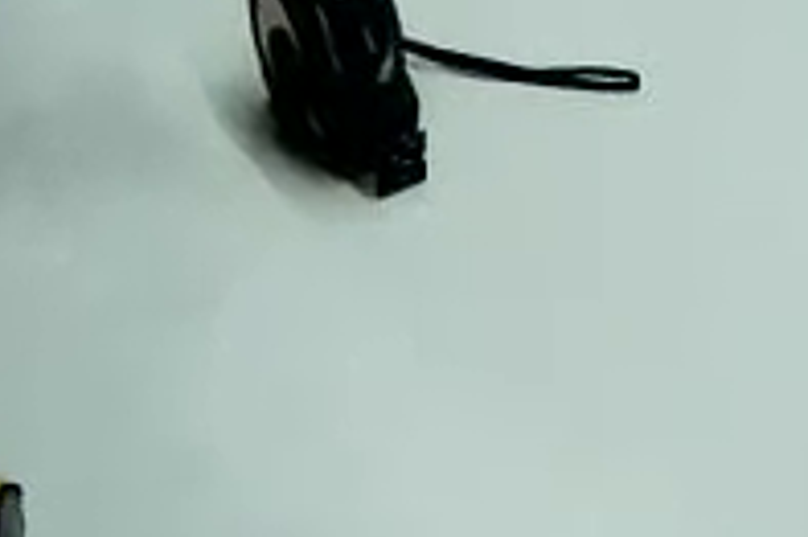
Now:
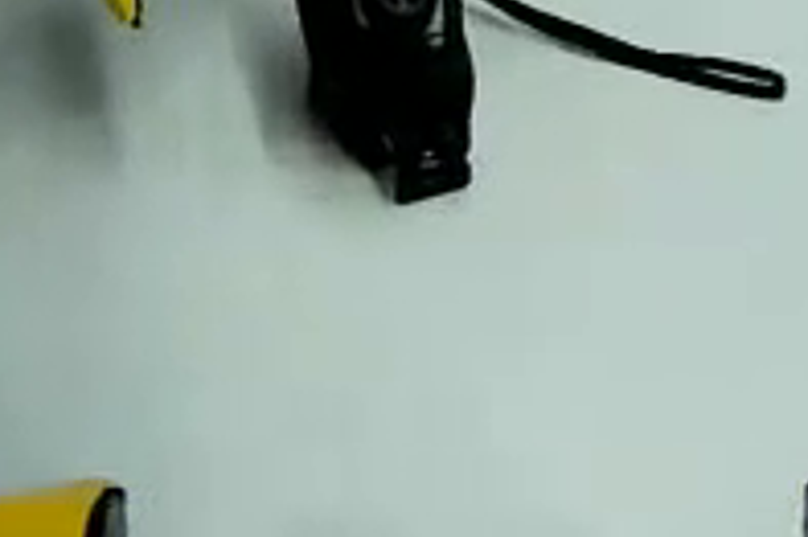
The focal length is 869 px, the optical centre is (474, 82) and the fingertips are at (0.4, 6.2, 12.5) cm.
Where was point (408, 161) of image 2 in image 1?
[383, 165]
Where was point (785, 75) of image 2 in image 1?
[640, 74]
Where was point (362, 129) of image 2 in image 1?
[337, 149]
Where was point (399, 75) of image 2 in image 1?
[362, 105]
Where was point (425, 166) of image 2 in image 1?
[398, 165]
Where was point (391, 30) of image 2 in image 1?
[359, 72]
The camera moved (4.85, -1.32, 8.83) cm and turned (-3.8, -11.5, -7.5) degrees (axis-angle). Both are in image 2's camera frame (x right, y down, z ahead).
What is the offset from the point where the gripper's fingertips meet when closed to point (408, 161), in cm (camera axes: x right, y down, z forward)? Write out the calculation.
In image 1: (383, 165)
Lens distortion: small
Corrected for the turn = (383, 165) rotated by (3.8, 11.5, 7.5) degrees = (551, 106)
Parallax in x = 551 - 408 = 143 px
Pixels from centre = 551 - 474 = 77 px
Depth = (focal length * move right - pixels from centre * move ahead) / parallax = (869 * 4.85 - 77 * 8.83) / 143 = (4214.65 - 679.91) / 143 = 3534.74 / 143 = 24.7 cm
Right of the camera = (x - centre x) * depth / focal length = (408 - 474) * 24.7 / 869 = -1.9 cm
Down from the camera = (y - centre y) * depth / focal length = (161 - 82) * 24.7 / 869 = 2.2 cm
Offset = (right, down, depth) - fingertips = (-1.9, 2.2, 24.7) - (0.4, 6.2, 12.5) = (-2.3, -4.0, 12.2) cm
Between the fingers? no
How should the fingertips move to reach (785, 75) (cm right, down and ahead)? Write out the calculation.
In image 1: (640, 74)
Lens distortion: too large to triangulate
Estimated depth: about 30.3 cm
Right of the camera: about 11.3 cm
Down from the camera: about -0.2 cm
Offset = (right, down, depth) - fingertips = (11.3, -0.2, 30.3) - (0.4, 6.2, 12.5) = (10.9, -6.4, 17.8) cm
Between the fingers? no
